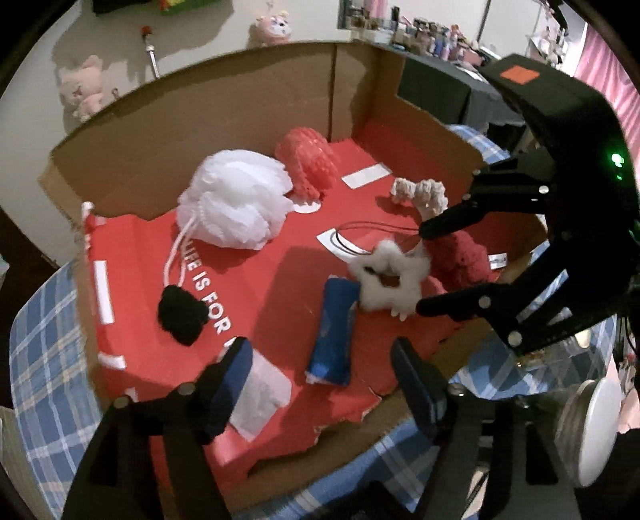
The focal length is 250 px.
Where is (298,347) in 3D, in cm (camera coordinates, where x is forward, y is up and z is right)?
(16.8, -4.9, -1.5)

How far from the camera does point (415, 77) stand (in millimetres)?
669

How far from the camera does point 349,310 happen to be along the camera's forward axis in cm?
16.6

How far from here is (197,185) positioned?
0.161 meters

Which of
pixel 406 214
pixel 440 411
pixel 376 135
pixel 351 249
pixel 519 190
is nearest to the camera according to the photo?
pixel 440 411

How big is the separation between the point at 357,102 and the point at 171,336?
31.4cm

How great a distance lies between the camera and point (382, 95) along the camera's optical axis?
0.236 metres

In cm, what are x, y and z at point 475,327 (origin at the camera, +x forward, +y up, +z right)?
(15.3, -3.7, 11.5)

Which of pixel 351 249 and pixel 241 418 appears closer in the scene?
pixel 241 418

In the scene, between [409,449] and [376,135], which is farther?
[376,135]

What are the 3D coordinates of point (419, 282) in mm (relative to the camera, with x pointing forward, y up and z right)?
(180, -3, 77)

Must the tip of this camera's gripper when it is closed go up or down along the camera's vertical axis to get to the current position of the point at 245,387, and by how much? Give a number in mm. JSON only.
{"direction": "down", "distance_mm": 34}

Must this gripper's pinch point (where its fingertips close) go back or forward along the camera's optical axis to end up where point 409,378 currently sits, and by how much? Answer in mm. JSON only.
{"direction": "back", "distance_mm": 41}

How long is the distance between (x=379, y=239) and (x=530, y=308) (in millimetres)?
147

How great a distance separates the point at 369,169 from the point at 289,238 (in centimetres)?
13.8

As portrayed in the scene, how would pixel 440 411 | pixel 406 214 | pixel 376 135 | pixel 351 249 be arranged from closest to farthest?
1. pixel 440 411
2. pixel 351 249
3. pixel 406 214
4. pixel 376 135

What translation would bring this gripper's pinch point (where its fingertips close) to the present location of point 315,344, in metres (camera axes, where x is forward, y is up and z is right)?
(0.024, -0.008, -0.003)

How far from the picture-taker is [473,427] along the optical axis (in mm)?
54

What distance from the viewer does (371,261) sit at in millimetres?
192

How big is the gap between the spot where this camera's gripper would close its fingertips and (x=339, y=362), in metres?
0.030

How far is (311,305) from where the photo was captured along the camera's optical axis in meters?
0.183

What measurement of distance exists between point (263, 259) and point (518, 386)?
267 mm

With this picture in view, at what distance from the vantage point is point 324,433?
0.434 ft

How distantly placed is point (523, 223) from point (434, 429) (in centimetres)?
22.1

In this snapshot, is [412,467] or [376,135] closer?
[412,467]

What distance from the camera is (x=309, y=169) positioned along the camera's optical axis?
201 millimetres

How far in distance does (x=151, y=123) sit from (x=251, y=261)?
15.3cm
